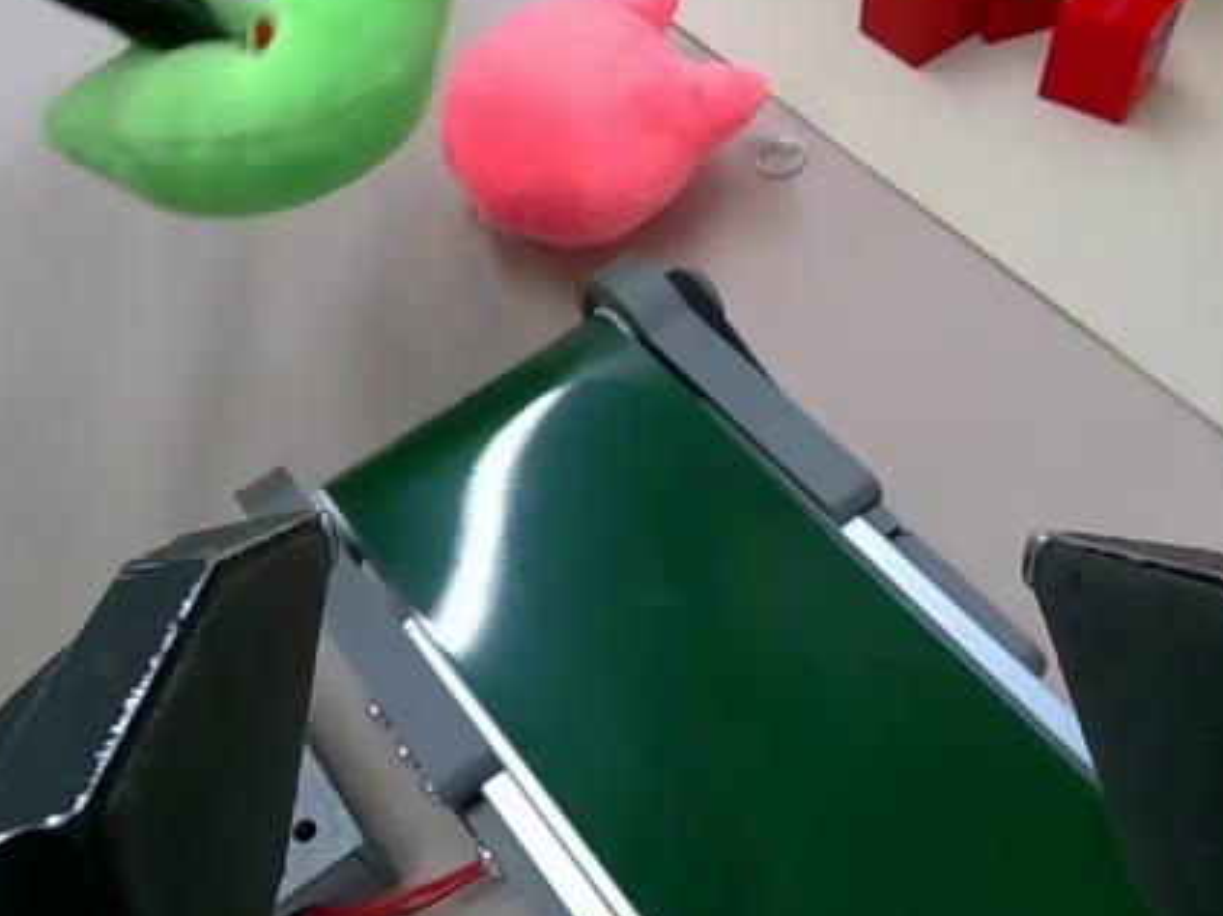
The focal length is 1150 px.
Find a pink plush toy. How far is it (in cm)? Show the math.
Location: (581, 120)
Edges: (477, 205), (665, 38)
Span in the image = sqrt((665 - 477)**2 + (205 - 38)**2) = 251 px
Actual span ~ 7.8 cm
Depth = focal length * actual span / span in the image = 1150 * 7.8 / 251 = 35.7 cm
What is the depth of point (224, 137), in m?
0.239
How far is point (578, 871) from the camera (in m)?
0.202
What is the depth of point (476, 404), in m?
0.267
